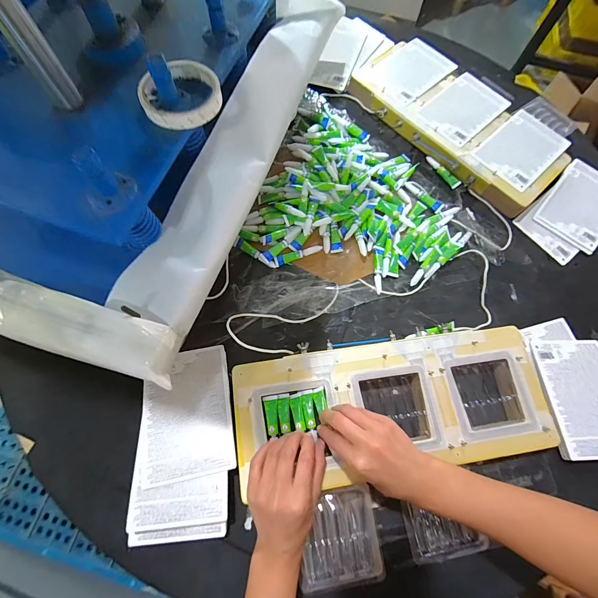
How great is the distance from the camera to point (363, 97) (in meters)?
0.632

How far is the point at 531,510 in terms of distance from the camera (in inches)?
11.77

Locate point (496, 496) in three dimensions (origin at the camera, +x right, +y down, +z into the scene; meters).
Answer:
(0.200, 0.200, 0.311)

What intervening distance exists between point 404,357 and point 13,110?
57.1 centimetres

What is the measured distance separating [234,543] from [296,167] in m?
0.587

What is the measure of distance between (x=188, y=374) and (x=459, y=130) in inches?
25.62

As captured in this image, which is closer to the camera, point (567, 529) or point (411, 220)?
point (567, 529)

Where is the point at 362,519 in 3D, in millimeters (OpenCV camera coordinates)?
(81, 283, 394)

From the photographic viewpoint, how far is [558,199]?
57.3cm

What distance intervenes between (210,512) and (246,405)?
0.126 metres

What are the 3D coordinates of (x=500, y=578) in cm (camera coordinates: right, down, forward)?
(25.5, 35.4, 38.9)

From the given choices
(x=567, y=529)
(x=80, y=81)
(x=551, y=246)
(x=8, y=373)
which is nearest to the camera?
(x=567, y=529)

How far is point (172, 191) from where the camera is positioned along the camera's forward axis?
0.386m

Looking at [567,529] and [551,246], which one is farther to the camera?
[551,246]

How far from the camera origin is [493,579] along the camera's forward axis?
38.6 centimetres

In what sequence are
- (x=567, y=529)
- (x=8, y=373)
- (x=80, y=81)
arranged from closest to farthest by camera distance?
(x=567, y=529), (x=80, y=81), (x=8, y=373)

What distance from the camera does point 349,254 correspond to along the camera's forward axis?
51.9cm

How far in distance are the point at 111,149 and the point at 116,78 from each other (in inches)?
4.16

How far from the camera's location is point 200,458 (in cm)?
39.0

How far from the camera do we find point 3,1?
0.265 meters

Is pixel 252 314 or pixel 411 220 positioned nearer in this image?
pixel 252 314

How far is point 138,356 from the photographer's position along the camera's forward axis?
1.106 feet

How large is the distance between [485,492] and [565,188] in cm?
57.7
